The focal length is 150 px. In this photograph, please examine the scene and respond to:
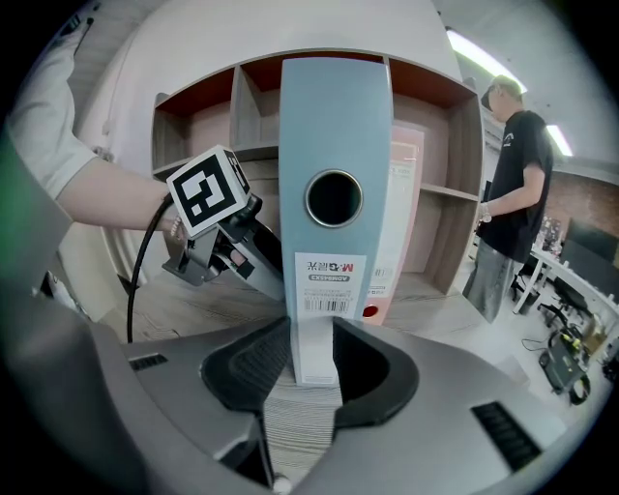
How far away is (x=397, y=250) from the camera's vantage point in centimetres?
16.3

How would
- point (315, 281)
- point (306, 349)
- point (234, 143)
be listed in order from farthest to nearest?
point (234, 143) > point (306, 349) > point (315, 281)

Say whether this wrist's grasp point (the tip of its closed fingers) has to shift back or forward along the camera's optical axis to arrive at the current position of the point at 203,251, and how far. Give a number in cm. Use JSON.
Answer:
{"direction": "forward", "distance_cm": 2.2}

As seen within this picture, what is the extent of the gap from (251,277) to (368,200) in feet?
0.441

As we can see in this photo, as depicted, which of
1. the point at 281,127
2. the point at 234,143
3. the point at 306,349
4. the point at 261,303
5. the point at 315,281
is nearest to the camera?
the point at 281,127

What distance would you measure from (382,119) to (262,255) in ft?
0.521

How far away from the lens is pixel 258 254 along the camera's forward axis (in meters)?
0.150

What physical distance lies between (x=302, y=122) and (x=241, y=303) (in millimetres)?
365

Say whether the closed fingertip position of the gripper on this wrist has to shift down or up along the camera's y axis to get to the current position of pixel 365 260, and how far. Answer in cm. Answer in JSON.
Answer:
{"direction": "up", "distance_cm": 4.2}

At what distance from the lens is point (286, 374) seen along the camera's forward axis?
0.178 metres

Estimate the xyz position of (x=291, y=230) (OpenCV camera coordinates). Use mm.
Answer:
(-14, -11, 101)

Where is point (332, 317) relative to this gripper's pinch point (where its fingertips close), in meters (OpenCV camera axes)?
(0.025, 0.008, 0.011)

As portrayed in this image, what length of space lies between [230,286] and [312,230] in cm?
37.8

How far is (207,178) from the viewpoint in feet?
0.344

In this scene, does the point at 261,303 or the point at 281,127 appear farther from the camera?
the point at 261,303

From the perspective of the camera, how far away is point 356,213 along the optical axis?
9.6 centimetres

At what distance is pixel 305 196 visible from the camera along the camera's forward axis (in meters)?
0.095

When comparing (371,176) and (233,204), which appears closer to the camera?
(371,176)

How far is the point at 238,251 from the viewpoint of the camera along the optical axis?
0.469 ft

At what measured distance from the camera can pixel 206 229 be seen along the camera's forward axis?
118mm

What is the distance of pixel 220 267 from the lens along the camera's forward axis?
16.7 centimetres

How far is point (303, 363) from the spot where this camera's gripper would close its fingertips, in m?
0.086

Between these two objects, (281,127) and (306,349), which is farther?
(306,349)

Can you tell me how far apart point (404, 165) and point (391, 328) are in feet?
0.950

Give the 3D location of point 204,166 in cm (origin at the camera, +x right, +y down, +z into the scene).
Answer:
(-9.3, -6.9, 10.1)

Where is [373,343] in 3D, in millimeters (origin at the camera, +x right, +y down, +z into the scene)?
(33, 51, 64)

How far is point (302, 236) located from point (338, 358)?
0.321 feet
